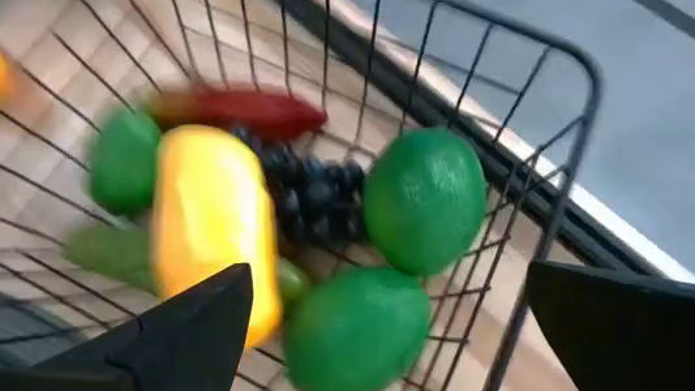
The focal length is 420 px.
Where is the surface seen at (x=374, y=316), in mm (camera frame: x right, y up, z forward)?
(14, -60, 208)

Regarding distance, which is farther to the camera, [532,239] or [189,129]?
[532,239]

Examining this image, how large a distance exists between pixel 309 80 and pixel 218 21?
3.80 inches

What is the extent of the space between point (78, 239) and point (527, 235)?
280 millimetres

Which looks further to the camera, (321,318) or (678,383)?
(321,318)

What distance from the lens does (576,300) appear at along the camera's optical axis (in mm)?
85

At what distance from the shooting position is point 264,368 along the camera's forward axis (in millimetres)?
254

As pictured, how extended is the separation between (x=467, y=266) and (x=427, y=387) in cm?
7.9

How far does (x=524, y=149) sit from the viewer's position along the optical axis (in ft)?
0.943

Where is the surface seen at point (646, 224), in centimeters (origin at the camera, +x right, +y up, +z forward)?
(19.8, -2.0, 27.4)

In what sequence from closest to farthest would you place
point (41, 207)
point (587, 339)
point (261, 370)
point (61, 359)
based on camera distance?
1. point (61, 359)
2. point (587, 339)
3. point (261, 370)
4. point (41, 207)

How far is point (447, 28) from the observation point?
338 mm

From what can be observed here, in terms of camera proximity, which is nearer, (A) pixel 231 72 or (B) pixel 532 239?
(B) pixel 532 239

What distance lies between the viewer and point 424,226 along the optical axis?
0.216 meters

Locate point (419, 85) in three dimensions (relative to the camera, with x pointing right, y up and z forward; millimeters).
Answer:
(53, 82, 314)

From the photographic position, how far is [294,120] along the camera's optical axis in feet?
0.939

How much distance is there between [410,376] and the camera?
251 mm

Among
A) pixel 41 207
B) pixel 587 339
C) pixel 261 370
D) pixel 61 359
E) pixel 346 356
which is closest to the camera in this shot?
pixel 61 359

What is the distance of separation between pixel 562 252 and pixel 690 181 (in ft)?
0.344

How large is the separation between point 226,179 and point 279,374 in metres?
0.125

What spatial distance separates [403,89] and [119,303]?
0.243 metres

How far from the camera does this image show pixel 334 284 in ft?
0.740

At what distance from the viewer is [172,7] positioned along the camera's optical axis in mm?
353
